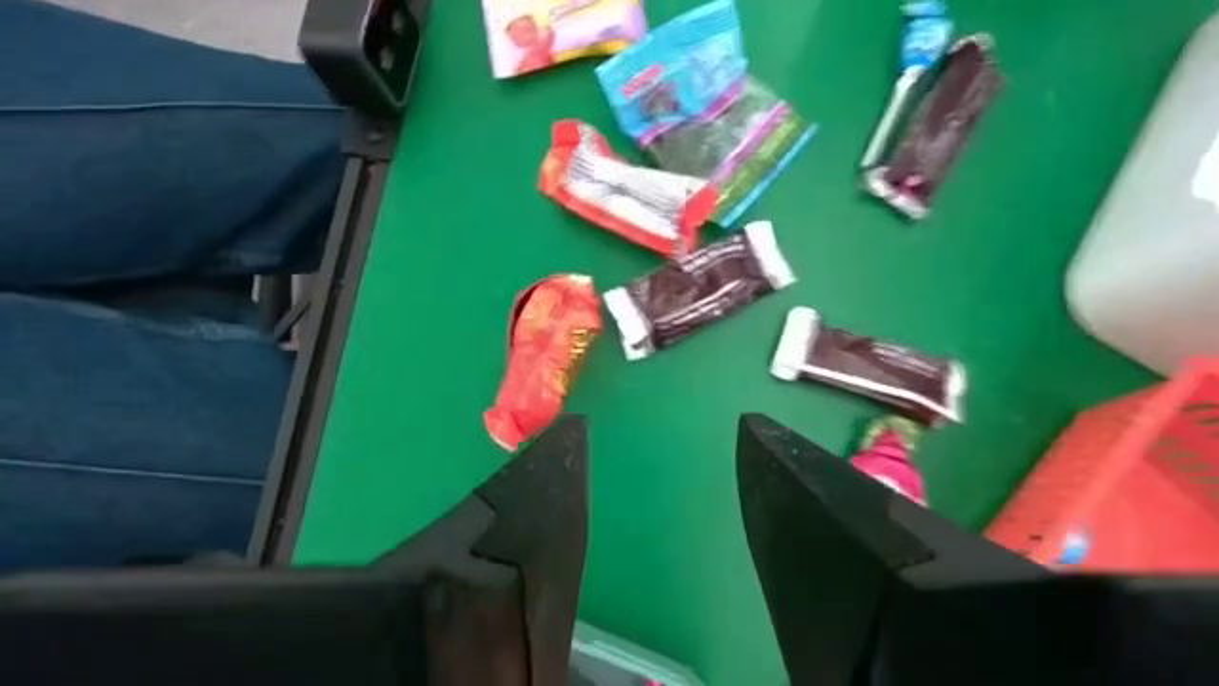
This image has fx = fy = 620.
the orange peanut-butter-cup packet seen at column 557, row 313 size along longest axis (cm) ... 7.5
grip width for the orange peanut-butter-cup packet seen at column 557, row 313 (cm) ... 2.9
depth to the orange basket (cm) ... 20.3
